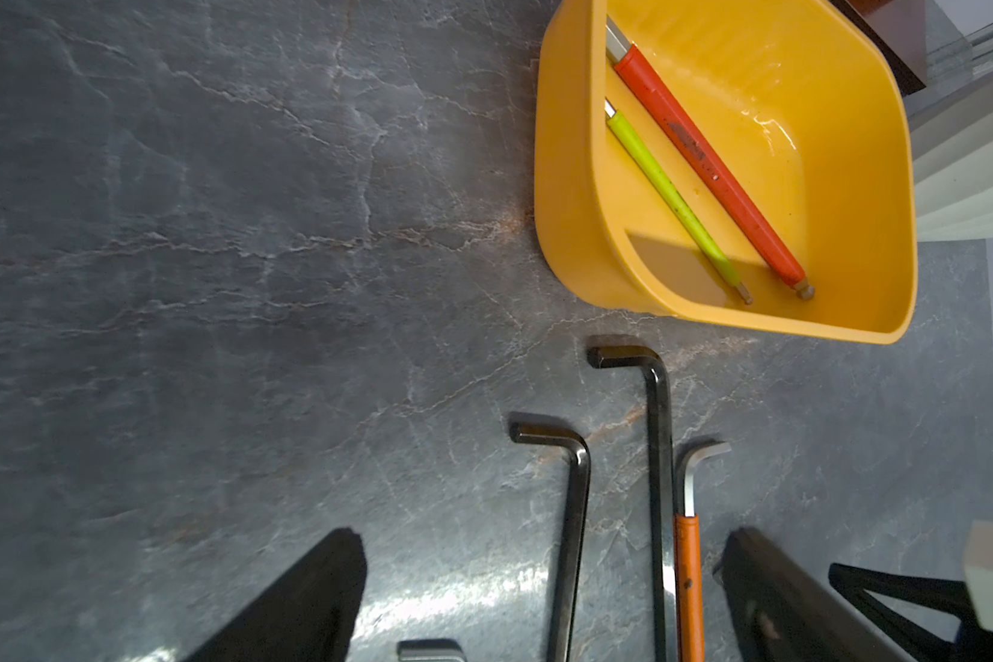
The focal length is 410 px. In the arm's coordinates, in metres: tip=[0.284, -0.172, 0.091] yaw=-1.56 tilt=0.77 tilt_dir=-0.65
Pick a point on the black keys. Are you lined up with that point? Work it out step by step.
Black keys: at (572, 525)
Going straight down, the gripper lands at: (437, 476)
Error right in the picture ≈ 0.062 m
Error up in the picture ≈ -0.027 m
Picture right, in the arm's axes = (cos(yaw), sin(yaw)) = (cos(-1.56), sin(-1.56)) = (0.011, -1.000)
Picture up, in the arm's axes = (-sin(yaw), cos(yaw)) = (1.000, 0.011)
Move = error right · picture right + error up · picture up = 0.062 · (0.011, -1.000) + (-0.027) · (1.000, 0.011) = (-0.026, -0.062) m
Target = tip + move = (0.284, -0.172) + (-0.026, -0.062) = (0.258, -0.234) m
Length of the move = √((-0.026)² + (-0.062)²) = 0.067 m
Lined up (within 0.02 m)? 0.067 ≥ 0.02, so no
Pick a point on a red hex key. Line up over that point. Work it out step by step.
Red hex key: at (704, 157)
Going straight down, the gripper lands at: (437, 476)
Error right in the picture ≈ 0.146 m
Error up in the picture ≈ 0.151 m
Picture right, in the arm's axes = (cos(yaw), sin(yaw)) = (cos(-1.56), sin(-1.56)) = (0.011, -1.000)
Picture up, in the arm's axes = (-sin(yaw), cos(yaw)) = (1.000, 0.011)
Move = error right · picture right + error up · picture up = 0.146 · (0.011, -1.000) + 0.151 · (1.000, 0.011) = (0.153, -0.144) m
Target = tip + move = (0.284, -0.172) + (0.153, -0.144) = (0.437, -0.316) m
Length of the move = √(0.153² + (-0.144)²) = 0.210 m
Lined up to begin with (within 0.02 m)? 0.210 ≥ 0.02, so no
